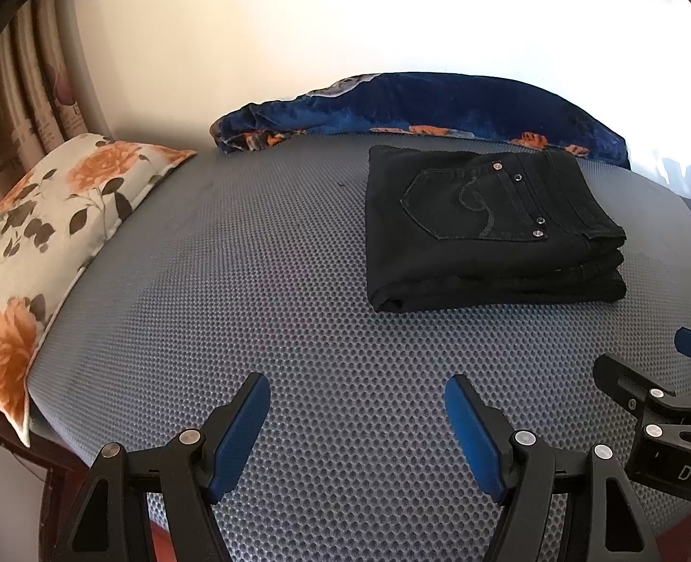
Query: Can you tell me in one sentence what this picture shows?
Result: A robot gripper with blue-padded fingers is over a grey textured mattress that holds folded black pants, with a floral pillow on the left and a dark blue floral blanket at the back.
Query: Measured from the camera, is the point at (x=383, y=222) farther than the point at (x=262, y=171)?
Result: no
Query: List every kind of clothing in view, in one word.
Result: Pants
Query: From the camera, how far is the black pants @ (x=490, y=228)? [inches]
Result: roughly 10 inches
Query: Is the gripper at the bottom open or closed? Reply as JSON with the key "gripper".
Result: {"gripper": "open"}
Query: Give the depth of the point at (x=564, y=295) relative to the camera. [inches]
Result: roughly 8 inches
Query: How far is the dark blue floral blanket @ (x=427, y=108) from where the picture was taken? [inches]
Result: roughly 16 inches
